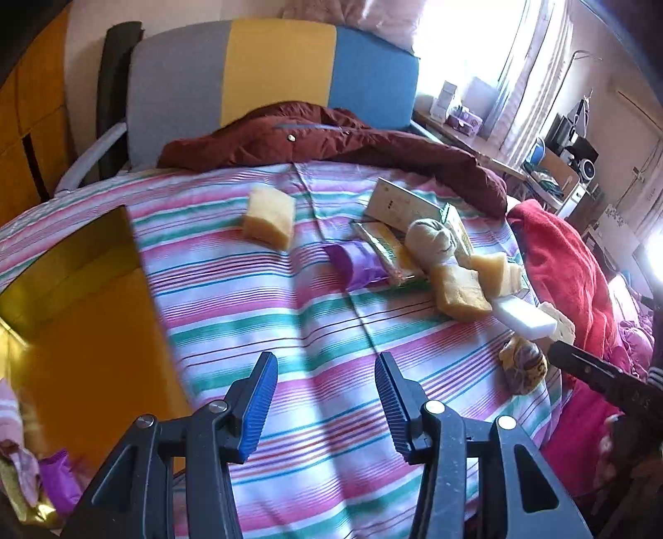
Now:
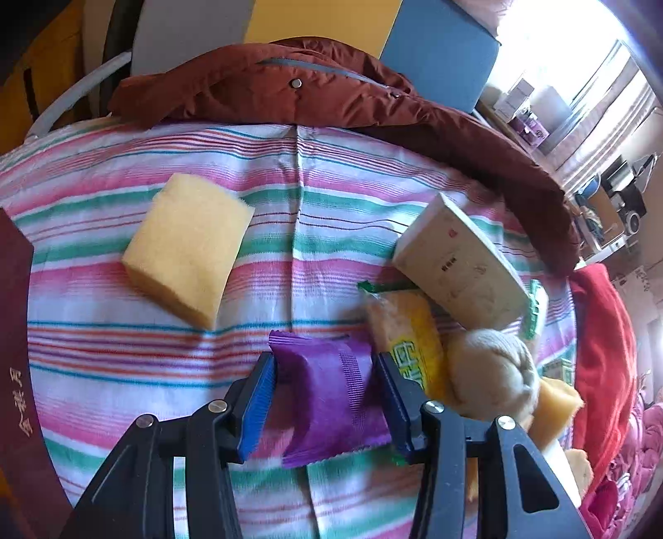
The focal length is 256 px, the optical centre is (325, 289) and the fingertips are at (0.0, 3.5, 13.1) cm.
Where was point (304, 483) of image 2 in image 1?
[352, 307]
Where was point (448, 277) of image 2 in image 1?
[393, 211]
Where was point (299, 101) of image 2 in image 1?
[294, 148]
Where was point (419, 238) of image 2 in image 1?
[372, 197]
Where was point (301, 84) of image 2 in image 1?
[294, 138]
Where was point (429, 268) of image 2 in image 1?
[382, 210]
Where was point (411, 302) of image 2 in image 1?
[378, 226]
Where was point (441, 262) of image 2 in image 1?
[387, 205]
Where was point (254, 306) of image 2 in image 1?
[304, 238]
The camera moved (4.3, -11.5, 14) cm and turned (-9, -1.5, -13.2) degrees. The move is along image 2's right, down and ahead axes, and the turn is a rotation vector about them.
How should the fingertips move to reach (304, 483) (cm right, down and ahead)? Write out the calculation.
Same point in image 1: (352, 307)
Lens distortion: too large to triangulate
Depth by eye ~ 10.3 cm
Right of the camera ~ -1.1 cm
Down from the camera ~ 9.9 cm
Offset = (right, down, depth) - fingertips = (-1.1, 9.9, 10.3) - (0.0, 3.5, 13.1) = (-1.1, 6.4, -2.8) cm
Between the fingers? no
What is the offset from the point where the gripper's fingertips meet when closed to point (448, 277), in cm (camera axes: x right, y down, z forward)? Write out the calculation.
Same point in image 1: (393, 211)
Lens distortion: too large to triangulate
Depth by eye ~ 14.6 cm
Right of the camera ~ 7.7 cm
Down from the camera ~ -0.8 cm
Offset = (right, down, depth) - fingertips = (7.7, -0.8, 14.6) - (0.0, 3.5, 13.1) = (7.7, -4.3, 1.5) cm
Between the fingers? no
